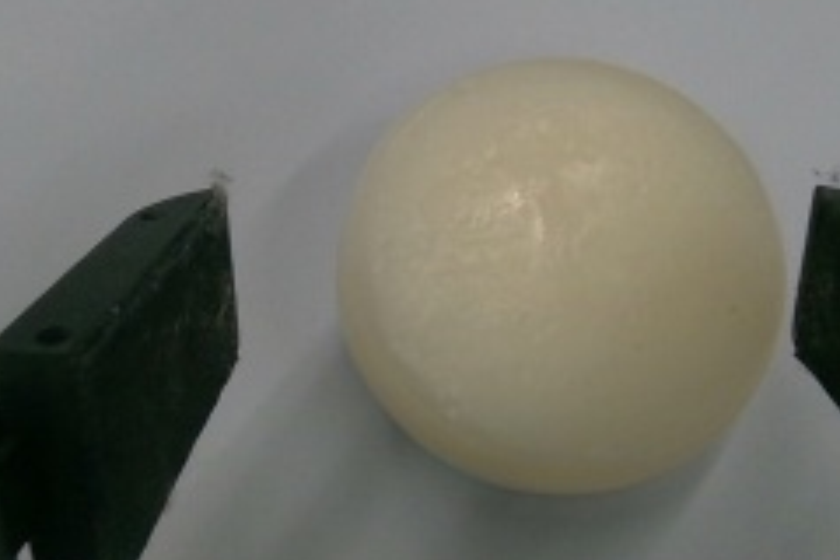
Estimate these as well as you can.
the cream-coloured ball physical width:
6.1 centimeters
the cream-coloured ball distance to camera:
10.4 centimeters
